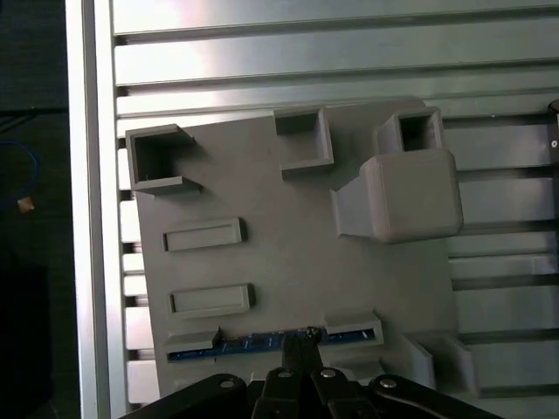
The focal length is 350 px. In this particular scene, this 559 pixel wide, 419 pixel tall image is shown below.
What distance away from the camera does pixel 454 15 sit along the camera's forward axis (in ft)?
0.842

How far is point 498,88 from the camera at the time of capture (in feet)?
0.836

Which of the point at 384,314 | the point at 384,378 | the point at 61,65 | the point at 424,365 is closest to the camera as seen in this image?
the point at 384,378

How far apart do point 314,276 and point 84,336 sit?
7.06 inches

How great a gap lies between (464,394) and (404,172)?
17.5cm

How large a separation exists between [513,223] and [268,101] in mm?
202

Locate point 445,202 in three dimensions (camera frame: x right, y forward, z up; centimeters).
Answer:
(5.3, 10.9, 0.4)

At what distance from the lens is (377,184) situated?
11.1 centimetres

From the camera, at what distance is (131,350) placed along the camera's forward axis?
25.9 cm

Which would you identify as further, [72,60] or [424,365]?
[72,60]

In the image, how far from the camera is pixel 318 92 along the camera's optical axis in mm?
258

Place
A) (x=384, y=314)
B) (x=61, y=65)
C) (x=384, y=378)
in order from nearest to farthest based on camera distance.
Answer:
(x=384, y=378)
(x=384, y=314)
(x=61, y=65)

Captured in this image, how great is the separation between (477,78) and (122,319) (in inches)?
12.61

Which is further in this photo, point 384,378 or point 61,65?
point 61,65

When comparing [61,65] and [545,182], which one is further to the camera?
[61,65]

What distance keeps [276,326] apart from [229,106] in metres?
0.165

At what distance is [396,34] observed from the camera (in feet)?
0.842

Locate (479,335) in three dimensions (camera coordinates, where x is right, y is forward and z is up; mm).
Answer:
(148, 252, -90)

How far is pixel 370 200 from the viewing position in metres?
0.113

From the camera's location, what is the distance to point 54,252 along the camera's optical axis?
1103mm

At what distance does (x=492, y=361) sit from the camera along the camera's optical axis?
249 mm

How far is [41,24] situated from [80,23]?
47.24 inches

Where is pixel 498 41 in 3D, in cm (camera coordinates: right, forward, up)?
(16.4, 25.5, 12.9)
